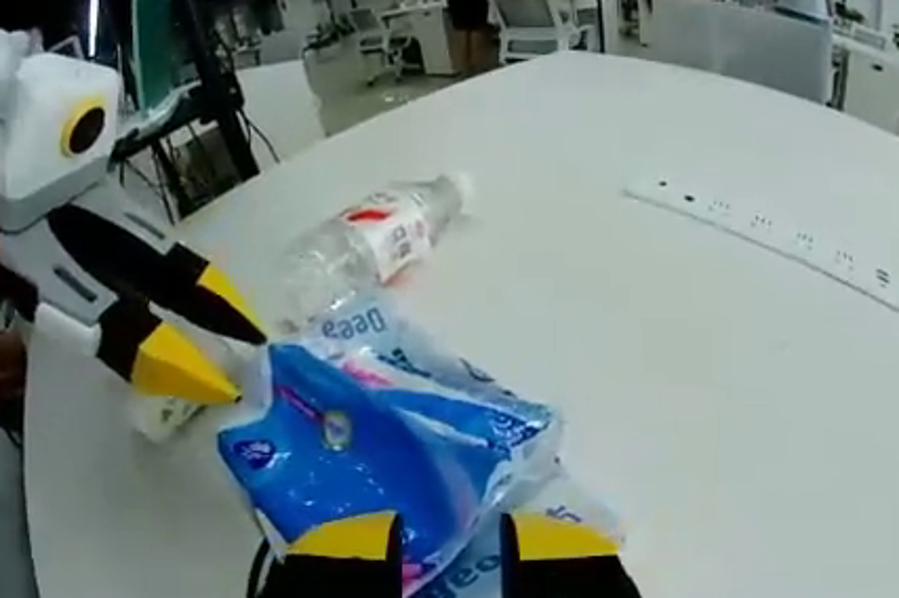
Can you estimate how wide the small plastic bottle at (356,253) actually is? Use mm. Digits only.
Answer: 56
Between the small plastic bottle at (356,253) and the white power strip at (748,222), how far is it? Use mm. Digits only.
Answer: 319
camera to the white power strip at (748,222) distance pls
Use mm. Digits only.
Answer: 306
